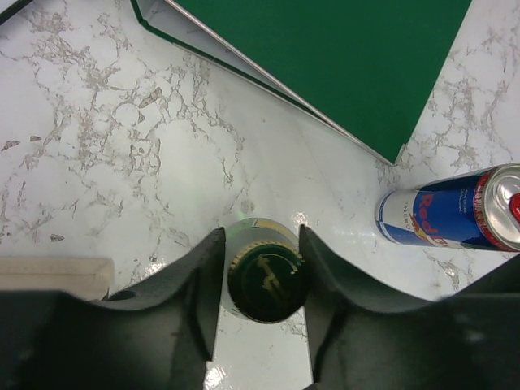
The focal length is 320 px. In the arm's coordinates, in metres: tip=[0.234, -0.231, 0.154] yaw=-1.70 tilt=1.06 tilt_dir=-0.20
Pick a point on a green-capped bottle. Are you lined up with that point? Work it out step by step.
Green-capped bottle: at (266, 278)
Going straight down, the gripper lands at: (261, 236)
Offset right in the image: about -0.002 m
Offset up in the image: about -0.016 m
Image right, in the arm's axes = (cos(yaw), sin(yaw)) = (cos(-1.70), sin(-1.70)) = (-0.129, -0.992)
Image up, in the arm's axes = (-sin(yaw), cos(yaw)) = (0.992, -0.129)
Move = offset right * image right + offset up * image up = -0.002 * (-0.129, -0.992) + (-0.016) * (0.992, -0.129) = (-0.016, 0.004) m
Goal = tip + move = (0.234, -0.231) + (-0.016, 0.004) = (0.218, -0.227) m
Length of the move = sqrt((-0.016)^2 + 0.004^2) = 0.016 m
Lined up (within 0.02 m)? 0.016 < 0.02, so yes
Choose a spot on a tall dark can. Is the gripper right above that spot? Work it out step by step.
Tall dark can: at (470, 210)
Going straight down, the gripper lands at: (261, 236)
Offset right in the image: about 0.127 m
Offset up in the image: about 0.016 m
Image right, in the arm's axes = (cos(yaw), sin(yaw)) = (cos(-1.70), sin(-1.70)) = (-0.129, -0.992)
Image up, in the arm's axes = (-sin(yaw), cos(yaw)) = (0.992, -0.129)
Move = offset right * image right + offset up * image up = 0.127 * (-0.129, -0.992) + 0.016 * (0.992, -0.129) = (-0.001, -0.128) m
Goal = tip + move = (0.234, -0.231) + (-0.001, -0.128) = (0.233, -0.359) m
Length of the move = sqrt((-0.001)^2 + (-0.128)^2) = 0.128 m
Lined up (within 0.02 m)? 0.128 >= 0.02, so no
